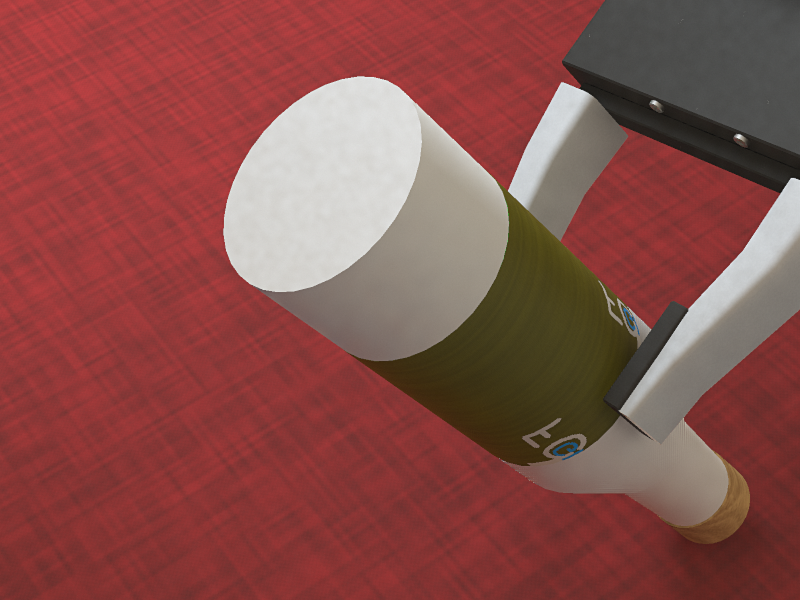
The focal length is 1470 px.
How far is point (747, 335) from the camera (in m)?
0.408
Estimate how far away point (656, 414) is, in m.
0.409
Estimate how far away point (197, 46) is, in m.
0.709
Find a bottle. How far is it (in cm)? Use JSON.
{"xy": [459, 300], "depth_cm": 35.9}
